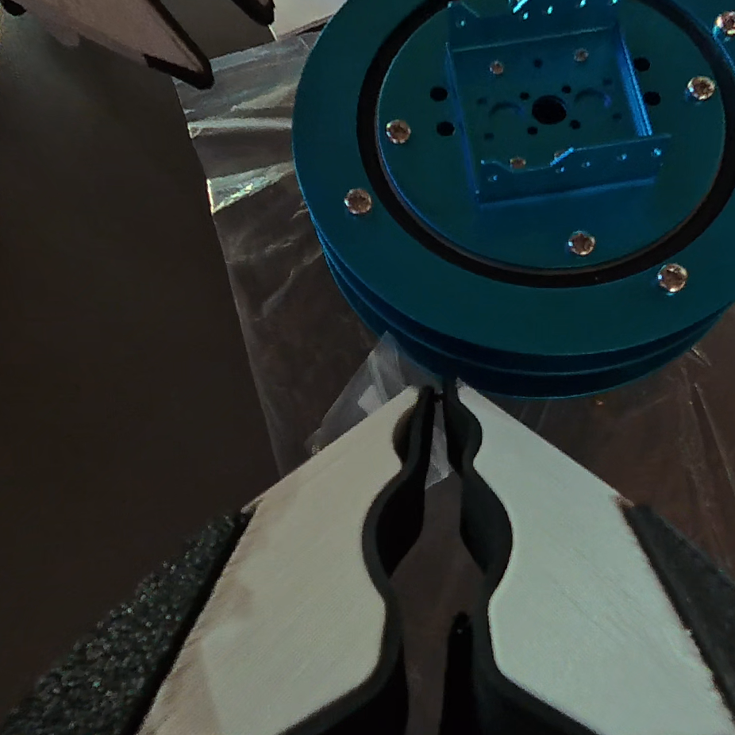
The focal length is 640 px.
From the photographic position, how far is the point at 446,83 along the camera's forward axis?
0.162 m

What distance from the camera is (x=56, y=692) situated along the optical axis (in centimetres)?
7.0

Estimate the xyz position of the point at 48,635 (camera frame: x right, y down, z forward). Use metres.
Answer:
(-0.095, 0.083, 0.199)

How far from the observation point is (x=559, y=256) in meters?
0.140

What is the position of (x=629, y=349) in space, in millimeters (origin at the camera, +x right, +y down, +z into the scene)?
(57, -3, 132)

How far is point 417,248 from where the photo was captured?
0.145m

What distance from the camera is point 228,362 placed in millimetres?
226

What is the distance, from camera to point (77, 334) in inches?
9.40

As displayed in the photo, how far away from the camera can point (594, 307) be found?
0.134m

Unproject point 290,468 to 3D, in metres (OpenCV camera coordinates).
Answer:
(-0.023, 0.034, 0.208)

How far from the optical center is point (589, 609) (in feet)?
0.238

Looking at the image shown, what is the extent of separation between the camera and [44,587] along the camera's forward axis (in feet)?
0.673
